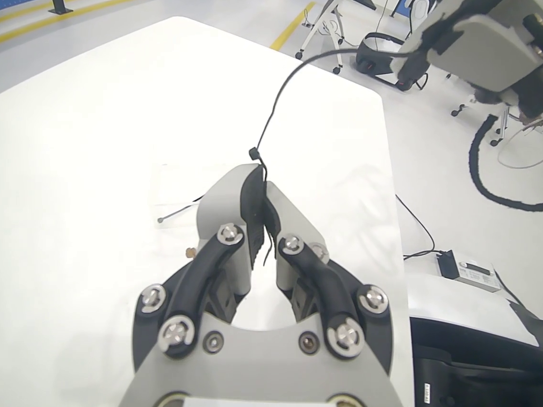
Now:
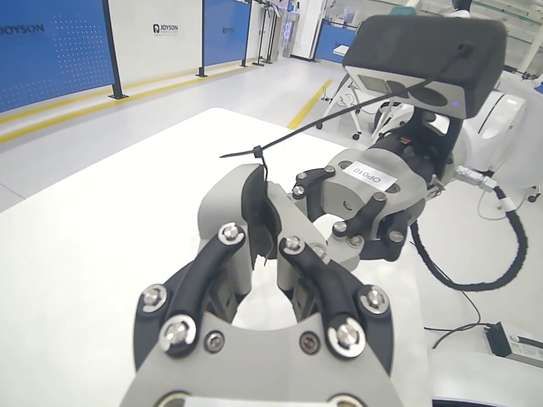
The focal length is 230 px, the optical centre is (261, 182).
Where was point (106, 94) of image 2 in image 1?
[46, 8]
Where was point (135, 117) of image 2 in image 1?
[84, 38]
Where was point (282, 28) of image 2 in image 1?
out of view
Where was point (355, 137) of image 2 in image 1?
[336, 70]
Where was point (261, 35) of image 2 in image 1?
out of view
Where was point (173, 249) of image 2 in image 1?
[138, 184]
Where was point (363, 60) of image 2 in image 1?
moved
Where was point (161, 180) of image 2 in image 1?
[117, 105]
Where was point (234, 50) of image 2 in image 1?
out of view
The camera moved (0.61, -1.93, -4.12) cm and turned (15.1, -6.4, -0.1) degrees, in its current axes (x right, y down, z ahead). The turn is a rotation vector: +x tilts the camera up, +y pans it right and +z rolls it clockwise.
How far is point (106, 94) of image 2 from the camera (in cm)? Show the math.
In image 1: (46, 8)
Lens distortion: too large to triangulate
Depth by eye ≈ 223.8 cm
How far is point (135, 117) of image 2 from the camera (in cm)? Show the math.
In image 1: (84, 38)
Lens distortion: too large to triangulate
Depth by eye ≈ 205.1 cm
